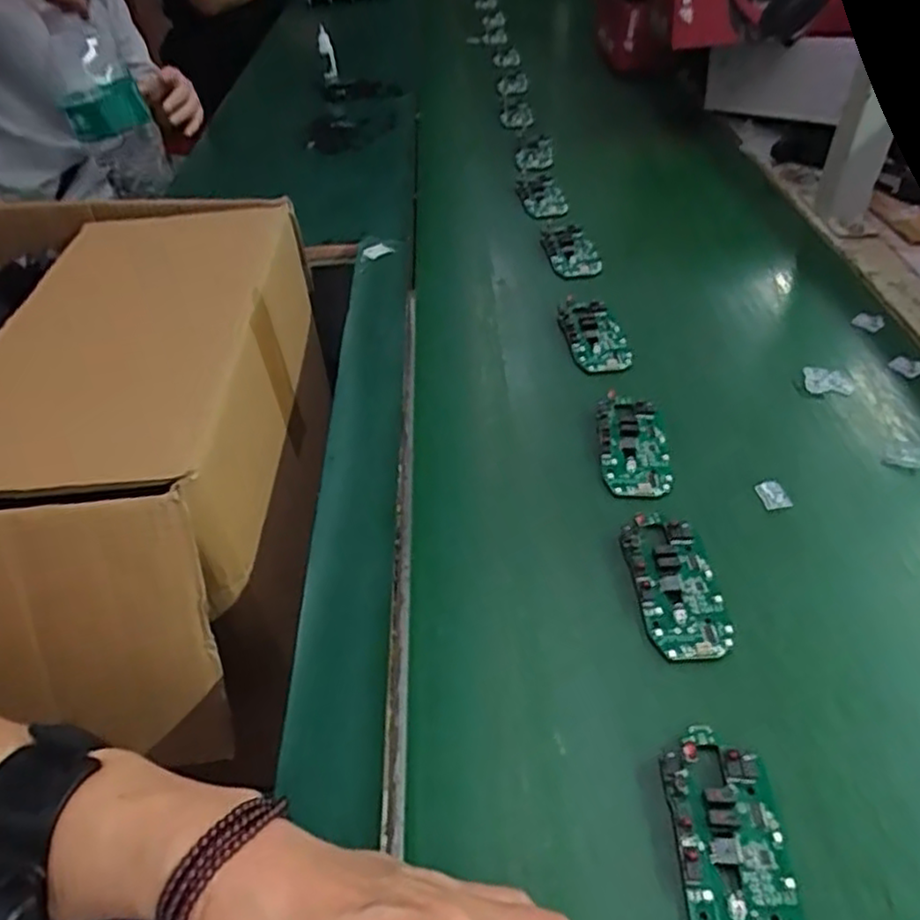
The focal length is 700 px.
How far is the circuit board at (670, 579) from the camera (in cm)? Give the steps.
Edge pixels: (648, 515), (701, 662)
True size: about 8.7 cm
Size in the image = sqrt((701 - 648)^2 + (662 - 515)^2) = 156 px
Distance = focal length * true size / size in the image = 700 * 8.7 / 156 = 39.0 cm
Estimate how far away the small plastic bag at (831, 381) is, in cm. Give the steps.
Edge pixels: (802, 380), (854, 386)
True size: about 3.8 cm
Size in the image = sqrt((854 - 802)^2 + (386 - 380)^2) = 52 px
Distance = focal length * true size / size in the image = 700 * 3.8 / 52 = 51.2 cm
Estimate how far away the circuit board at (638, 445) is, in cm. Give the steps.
Edge pixels: (630, 398), (638, 499)
True size: about 6.8 cm
Size in the image = sqrt((638 - 630)^2 + (499 - 398)^2) = 101 px
Distance = focal length * true size / size in the image = 700 * 6.8 / 101 = 47.1 cm
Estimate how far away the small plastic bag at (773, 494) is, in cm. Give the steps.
Edge pixels: (764, 480), (781, 510)
True size: about 2.1 cm
Size in the image = sqrt((781 - 764)^2 + (510 - 480)^2) = 34 px
Distance = focal length * true size / size in the image = 700 * 2.1 / 34 = 43.2 cm
